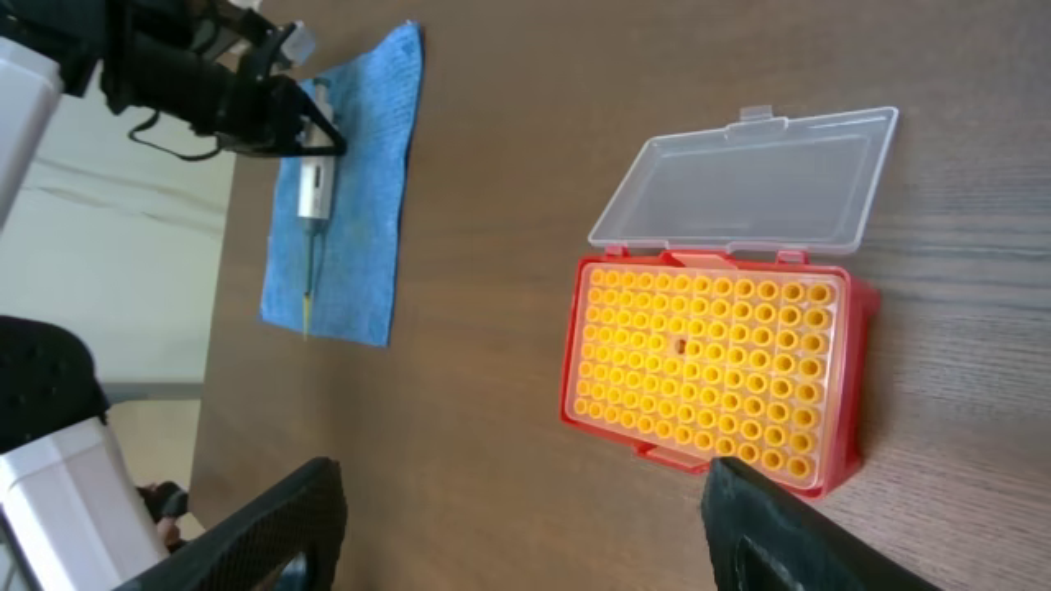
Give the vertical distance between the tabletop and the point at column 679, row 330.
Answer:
It's 2.3 in up.
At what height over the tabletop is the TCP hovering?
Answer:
The drop is 7.7 in.
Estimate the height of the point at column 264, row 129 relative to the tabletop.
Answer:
It's 3.8 in up.
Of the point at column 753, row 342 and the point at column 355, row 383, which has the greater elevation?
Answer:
The point at column 753, row 342 is higher.
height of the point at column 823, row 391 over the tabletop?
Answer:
Its height is 2.4 in.
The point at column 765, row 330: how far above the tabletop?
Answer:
It's 2.4 in up.
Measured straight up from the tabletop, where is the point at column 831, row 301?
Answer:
It's 2.3 in up.
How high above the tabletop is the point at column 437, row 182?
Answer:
It's 0.0 in up.
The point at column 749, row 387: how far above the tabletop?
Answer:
Its height is 2.4 in.
